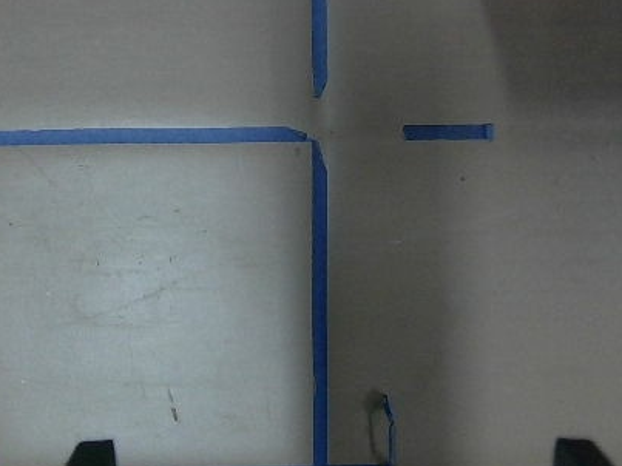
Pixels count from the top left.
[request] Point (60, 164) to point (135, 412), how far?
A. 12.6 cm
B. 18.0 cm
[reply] B.
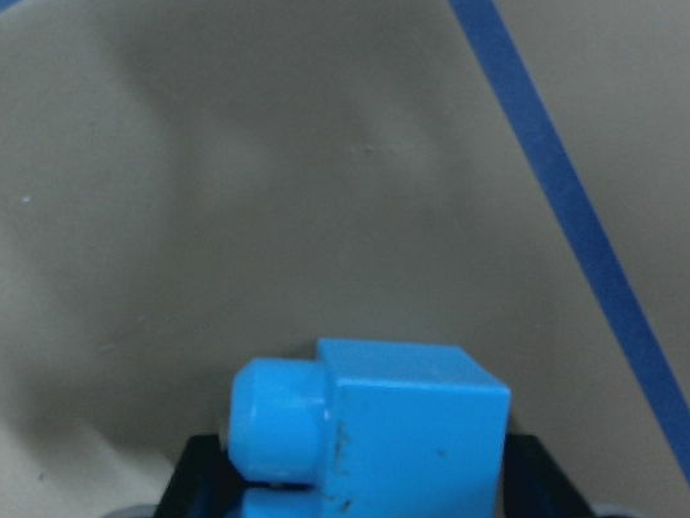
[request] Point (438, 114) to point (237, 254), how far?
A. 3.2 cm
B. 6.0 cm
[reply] B.
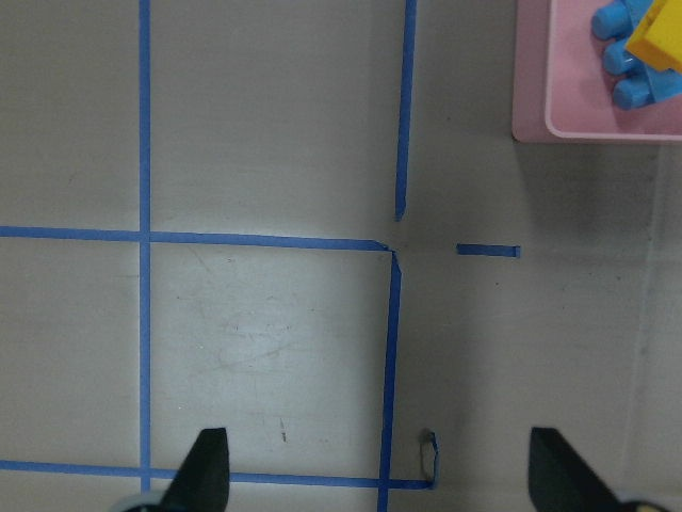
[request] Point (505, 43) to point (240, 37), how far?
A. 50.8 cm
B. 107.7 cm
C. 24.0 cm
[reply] C.
